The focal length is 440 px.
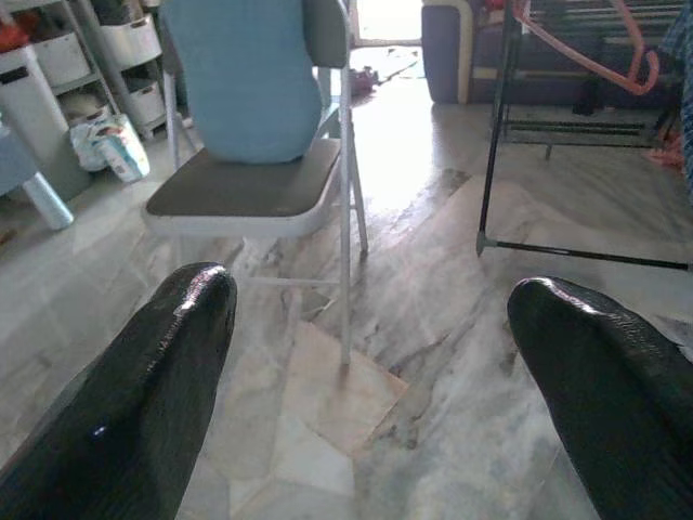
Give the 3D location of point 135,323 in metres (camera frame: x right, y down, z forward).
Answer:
(-0.037, 0.010, 0.074)

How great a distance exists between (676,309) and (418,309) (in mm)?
605

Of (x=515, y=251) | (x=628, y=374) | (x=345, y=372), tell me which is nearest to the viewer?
(x=628, y=374)

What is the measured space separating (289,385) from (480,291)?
0.528 metres

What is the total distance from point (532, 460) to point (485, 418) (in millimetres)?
108

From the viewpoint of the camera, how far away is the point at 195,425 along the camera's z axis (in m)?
0.077

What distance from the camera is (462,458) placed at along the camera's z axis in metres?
0.816

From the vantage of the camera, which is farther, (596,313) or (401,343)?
(401,343)

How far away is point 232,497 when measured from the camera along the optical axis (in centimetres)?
80.4

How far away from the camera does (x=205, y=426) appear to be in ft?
0.280

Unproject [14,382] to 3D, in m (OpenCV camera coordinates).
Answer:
(-0.802, 0.287, 1.037)

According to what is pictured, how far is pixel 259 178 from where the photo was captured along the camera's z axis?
866 mm

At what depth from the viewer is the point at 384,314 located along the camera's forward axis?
1.095m

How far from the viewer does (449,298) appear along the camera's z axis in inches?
44.03

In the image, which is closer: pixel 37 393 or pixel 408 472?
pixel 408 472

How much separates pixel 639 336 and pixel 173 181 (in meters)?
0.931

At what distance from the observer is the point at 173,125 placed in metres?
0.967

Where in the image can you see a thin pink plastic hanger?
(607,54)
